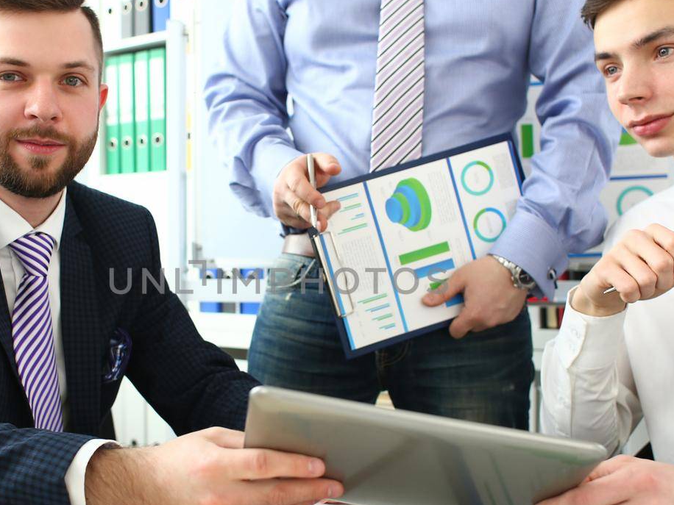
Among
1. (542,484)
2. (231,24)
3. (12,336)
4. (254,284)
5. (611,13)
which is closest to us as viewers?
(542,484)

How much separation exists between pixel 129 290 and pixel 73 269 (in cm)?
12

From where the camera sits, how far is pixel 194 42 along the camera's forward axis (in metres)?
2.66

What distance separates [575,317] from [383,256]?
345 mm

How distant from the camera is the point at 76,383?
1.23 metres

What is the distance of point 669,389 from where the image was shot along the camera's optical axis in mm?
1294

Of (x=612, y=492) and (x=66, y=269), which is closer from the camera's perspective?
(x=612, y=492)

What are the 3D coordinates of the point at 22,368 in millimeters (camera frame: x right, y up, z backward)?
(-448, -165, -1140)

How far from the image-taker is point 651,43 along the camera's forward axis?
136 cm

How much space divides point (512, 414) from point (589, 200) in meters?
0.42

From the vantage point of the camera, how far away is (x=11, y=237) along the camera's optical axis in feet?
4.00

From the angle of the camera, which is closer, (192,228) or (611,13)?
(611,13)

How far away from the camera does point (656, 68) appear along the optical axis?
1.36 m

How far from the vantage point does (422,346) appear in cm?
149

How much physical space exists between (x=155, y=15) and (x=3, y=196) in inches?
63.5

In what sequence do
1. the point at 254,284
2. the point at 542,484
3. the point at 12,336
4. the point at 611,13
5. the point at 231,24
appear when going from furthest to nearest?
1. the point at 254,284
2. the point at 231,24
3. the point at 611,13
4. the point at 12,336
5. the point at 542,484

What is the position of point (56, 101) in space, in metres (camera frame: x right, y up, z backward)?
(-0.45, 0.24, -1.29)

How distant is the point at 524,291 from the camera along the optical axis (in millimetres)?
1468

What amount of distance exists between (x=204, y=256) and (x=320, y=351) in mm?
1231

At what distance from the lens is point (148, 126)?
2.71 meters

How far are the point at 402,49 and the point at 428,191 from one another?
29cm

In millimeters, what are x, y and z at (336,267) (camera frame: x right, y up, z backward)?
(-2, -26, -1395)

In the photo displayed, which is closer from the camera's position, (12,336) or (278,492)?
(278,492)
